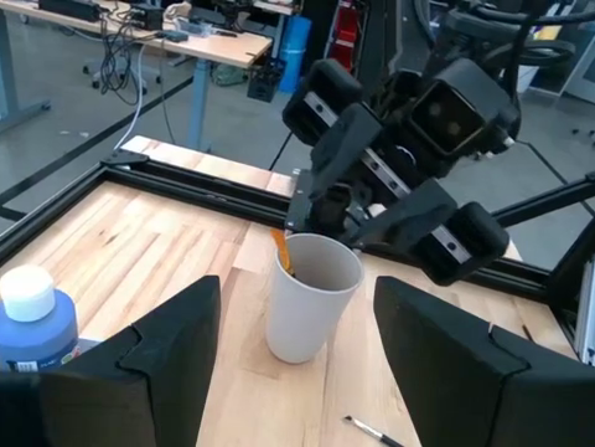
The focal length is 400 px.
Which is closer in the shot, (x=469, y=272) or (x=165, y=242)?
(x=469, y=272)

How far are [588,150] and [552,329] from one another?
507.6 cm

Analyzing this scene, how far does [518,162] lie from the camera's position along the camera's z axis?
3995 mm

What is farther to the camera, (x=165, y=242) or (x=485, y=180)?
(x=485, y=180)

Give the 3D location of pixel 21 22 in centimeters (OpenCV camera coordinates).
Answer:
(-287.3, -209.0, 392.7)

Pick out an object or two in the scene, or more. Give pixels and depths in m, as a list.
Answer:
- tall white cup (311,296): 0.342 m

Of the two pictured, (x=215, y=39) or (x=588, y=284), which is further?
(x=215, y=39)

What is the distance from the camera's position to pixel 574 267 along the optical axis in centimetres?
60.0

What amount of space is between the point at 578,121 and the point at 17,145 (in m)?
6.006

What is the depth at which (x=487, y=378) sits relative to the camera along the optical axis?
0.209ft

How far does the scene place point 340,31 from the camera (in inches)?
156.78

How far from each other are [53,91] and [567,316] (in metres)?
3.340

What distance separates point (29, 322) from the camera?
0.224m

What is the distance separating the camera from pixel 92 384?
42mm

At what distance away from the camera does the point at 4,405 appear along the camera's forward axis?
0.108ft

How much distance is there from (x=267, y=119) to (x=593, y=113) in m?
4.197

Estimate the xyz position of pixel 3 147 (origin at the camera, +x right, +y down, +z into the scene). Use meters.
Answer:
(-1.645, -0.427, 2.096)

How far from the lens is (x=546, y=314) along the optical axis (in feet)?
2.023
